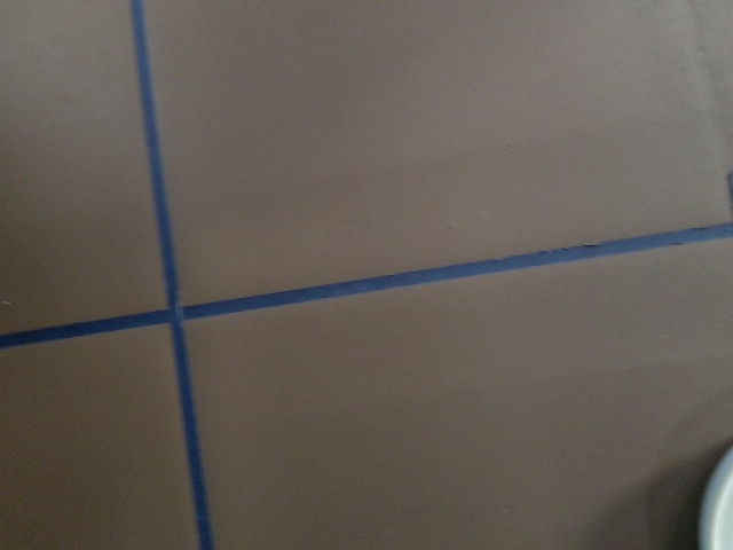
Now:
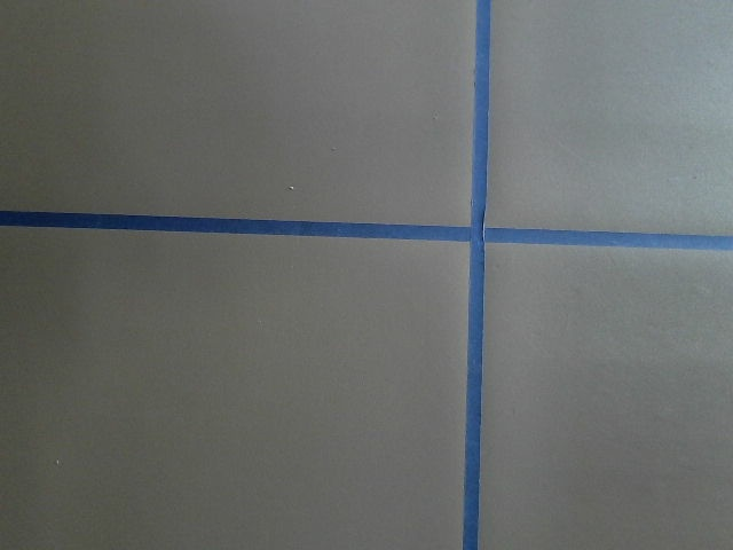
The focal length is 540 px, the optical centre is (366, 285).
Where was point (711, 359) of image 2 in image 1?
[414, 392]
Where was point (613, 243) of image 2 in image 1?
[301, 299]
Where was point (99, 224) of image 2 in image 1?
out of view
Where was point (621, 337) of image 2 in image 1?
[323, 387]
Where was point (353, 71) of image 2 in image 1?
[47, 192]
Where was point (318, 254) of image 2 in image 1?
[38, 362]
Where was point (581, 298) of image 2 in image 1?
[279, 357]
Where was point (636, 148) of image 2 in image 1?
[308, 207]
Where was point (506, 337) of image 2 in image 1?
[216, 407]
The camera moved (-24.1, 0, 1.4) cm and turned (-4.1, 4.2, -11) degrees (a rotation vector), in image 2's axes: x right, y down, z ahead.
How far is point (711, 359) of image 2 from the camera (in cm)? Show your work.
In image 1: (414, 392)
Lens distortion: small
With the camera's turn undone = (414, 392) rotated by (4.1, -4.2, 11) degrees = (357, 356)
Parallax in x = 357 - 711 = -354 px
Pixels from centre = 357 - 366 = -9 px
Depth = (focal length * move right - pixels from centre * move ahead) / parallax = (540 * (-24.1) - (-9) * 1.4) / (-354) = (-13014 - (-12.6)) / (-354) = -13001.4 / (-354) = 36.7 cm
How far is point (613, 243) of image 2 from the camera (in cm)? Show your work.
In image 1: (301, 299)
Lens distortion: small
With the camera's turn undone = (301, 299) rotated by (4.1, -4.2, 11) degrees = (263, 244)
Parallax in x = 263 - 613 = -350 px
Pixels from centre = 263 - 366 = -103 px
Depth = (focal length * move right - pixels from centre * move ahead) / parallax = (540 * (-24.1) - (-103) * 1.4) / (-350) = (-13014 - (-144.2)) / (-350) = -12869.8 / (-350) = 36.8 cm
